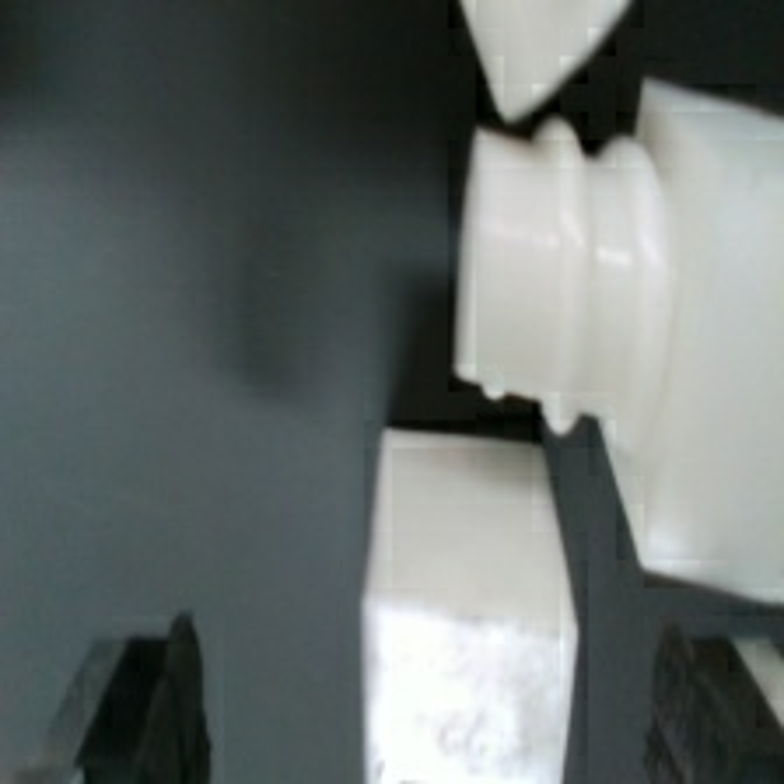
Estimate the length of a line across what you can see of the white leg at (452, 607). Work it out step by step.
Physical size ≈ 3.0 cm
Opposite edges: (365, 607), (572, 607)
Apparent size = 572 - 365 = 207 px
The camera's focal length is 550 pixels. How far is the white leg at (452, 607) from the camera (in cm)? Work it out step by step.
Distance = focal length × physical size / apparent size = 550 × 3.0 / 207 = 8.0 cm
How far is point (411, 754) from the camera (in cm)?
8.7
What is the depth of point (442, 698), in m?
0.083
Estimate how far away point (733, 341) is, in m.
0.065
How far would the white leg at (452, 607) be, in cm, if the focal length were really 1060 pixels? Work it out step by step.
Distance = focal length × physical size / apparent size = 1060 × 3.0 / 207 = 15.4 cm
